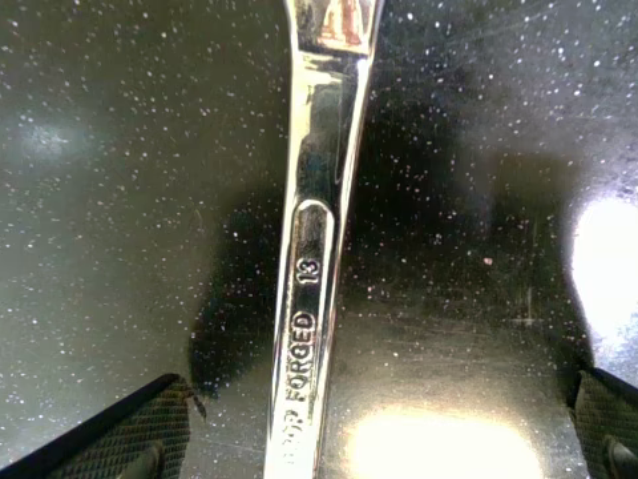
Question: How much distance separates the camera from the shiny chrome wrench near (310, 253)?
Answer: around 3.4 inches

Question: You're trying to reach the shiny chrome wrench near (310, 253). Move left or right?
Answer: left

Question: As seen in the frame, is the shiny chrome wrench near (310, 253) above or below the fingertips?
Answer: above

